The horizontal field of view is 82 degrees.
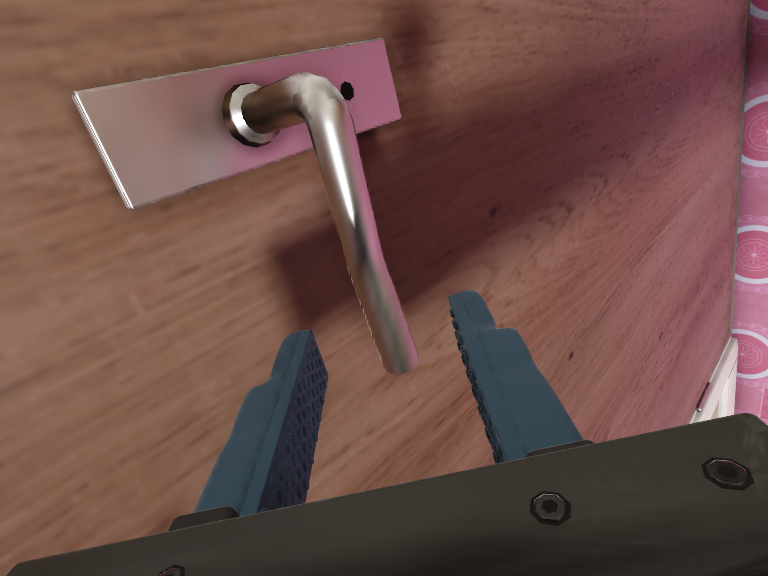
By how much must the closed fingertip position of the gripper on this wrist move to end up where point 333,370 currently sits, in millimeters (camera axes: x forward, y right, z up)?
(89, -28, -28)

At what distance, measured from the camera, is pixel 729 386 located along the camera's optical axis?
40.72 inches

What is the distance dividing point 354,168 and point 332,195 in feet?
0.040

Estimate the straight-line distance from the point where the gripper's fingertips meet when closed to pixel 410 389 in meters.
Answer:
0.144

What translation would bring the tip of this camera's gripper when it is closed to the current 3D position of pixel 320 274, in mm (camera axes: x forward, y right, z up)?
(76, -33, 24)

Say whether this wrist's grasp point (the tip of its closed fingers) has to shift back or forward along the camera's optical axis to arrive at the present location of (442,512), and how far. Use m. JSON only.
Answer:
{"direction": "back", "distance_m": 0.095}

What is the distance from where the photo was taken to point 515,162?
1.109 feet

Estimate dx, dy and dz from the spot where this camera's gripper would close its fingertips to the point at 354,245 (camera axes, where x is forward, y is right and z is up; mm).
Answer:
(9, -11, 32)

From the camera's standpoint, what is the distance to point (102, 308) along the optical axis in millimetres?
163

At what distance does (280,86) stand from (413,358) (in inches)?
4.68

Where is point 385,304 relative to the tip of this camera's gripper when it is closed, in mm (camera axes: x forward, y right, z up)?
(22, 0, 10)

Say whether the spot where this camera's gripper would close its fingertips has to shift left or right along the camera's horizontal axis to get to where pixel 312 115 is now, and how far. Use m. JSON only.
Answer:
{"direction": "left", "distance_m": 0.024}

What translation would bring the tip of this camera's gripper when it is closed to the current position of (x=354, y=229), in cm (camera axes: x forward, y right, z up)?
(0.7, -1.1, 3.8)

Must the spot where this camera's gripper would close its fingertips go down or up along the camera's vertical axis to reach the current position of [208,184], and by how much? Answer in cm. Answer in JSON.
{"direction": "up", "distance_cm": 5.9}

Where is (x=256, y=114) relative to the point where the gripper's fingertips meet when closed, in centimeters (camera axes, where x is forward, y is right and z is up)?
(1.8, -5.0, 8.3)

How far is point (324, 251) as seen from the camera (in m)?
0.227

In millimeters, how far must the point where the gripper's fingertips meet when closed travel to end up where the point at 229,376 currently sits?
89

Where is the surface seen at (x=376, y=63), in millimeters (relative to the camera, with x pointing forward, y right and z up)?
(230, -4, 117)

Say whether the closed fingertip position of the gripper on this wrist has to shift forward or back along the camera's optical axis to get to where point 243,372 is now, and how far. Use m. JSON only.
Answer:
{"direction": "forward", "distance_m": 0.053}
